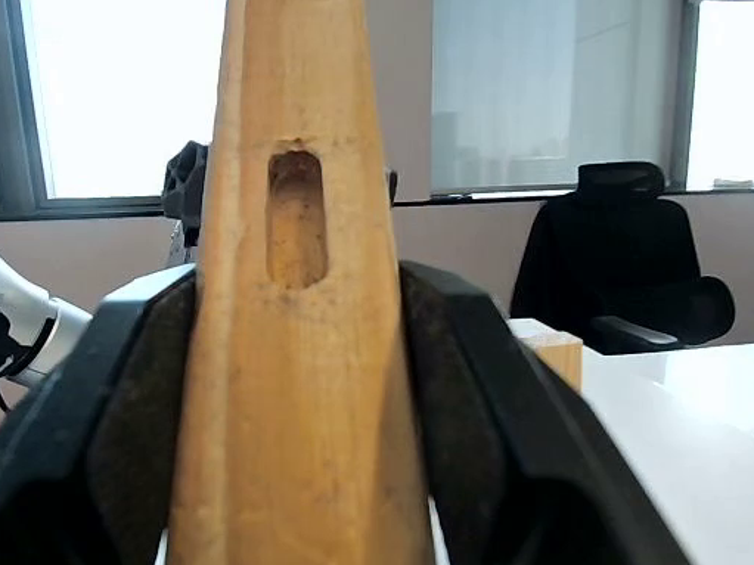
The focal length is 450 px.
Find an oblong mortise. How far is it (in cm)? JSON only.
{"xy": [298, 263], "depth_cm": 9.0}
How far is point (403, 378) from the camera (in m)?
0.079
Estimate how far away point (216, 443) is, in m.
0.073
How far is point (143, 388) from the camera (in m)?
0.065
